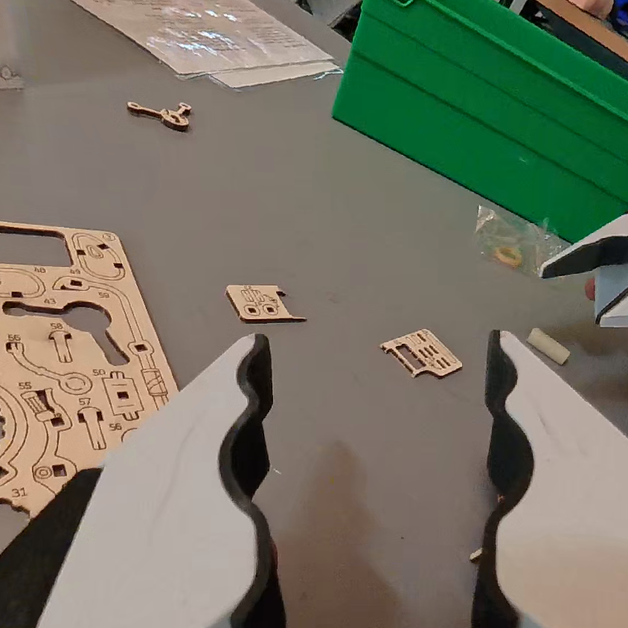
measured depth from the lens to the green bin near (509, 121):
17.9 inches
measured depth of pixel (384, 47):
17.7 inches
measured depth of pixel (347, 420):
9.4 inches
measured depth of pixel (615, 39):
55.1 inches
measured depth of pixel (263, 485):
7.9 inches
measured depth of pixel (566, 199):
18.8 inches
